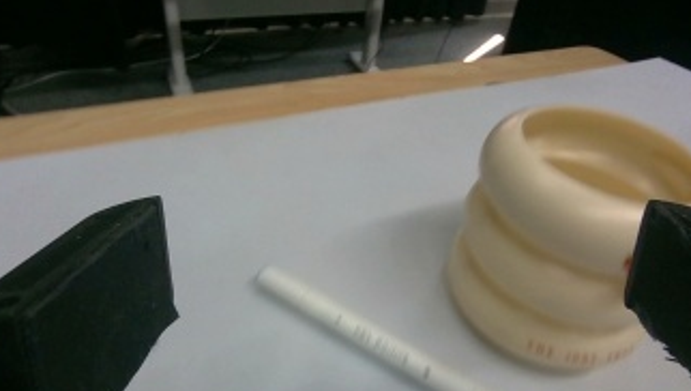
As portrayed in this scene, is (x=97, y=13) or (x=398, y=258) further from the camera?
(x=97, y=13)

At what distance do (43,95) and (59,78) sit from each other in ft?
0.43

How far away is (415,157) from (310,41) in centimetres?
197.2

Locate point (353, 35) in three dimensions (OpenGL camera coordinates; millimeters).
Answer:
(38, 785, -2293)

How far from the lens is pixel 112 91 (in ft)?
5.50

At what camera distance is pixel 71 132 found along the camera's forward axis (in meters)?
0.38

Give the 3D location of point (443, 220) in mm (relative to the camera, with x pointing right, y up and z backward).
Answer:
(64, -16, -304)

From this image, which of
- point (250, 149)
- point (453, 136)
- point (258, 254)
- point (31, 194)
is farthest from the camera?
point (453, 136)

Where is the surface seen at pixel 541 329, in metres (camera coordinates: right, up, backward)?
(0.087, -0.060, -0.204)

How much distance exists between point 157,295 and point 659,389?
24.3cm

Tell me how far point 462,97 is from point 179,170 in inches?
10.73

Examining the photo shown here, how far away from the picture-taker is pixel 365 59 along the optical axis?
194.7cm

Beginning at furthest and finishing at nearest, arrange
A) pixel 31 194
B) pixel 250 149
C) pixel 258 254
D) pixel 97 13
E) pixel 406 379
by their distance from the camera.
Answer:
pixel 97 13 → pixel 250 149 → pixel 31 194 → pixel 258 254 → pixel 406 379

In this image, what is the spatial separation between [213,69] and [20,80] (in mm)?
666

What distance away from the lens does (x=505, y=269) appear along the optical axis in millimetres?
202

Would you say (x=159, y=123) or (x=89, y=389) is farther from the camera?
(x=159, y=123)

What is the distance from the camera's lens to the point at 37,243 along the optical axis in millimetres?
259

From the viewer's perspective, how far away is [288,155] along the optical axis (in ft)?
1.14

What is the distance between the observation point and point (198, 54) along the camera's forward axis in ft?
6.33

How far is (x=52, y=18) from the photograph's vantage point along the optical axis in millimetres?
1513

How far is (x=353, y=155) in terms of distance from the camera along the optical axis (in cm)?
35.4

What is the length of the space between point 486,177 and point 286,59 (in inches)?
76.14

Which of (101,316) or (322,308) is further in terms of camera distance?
(322,308)
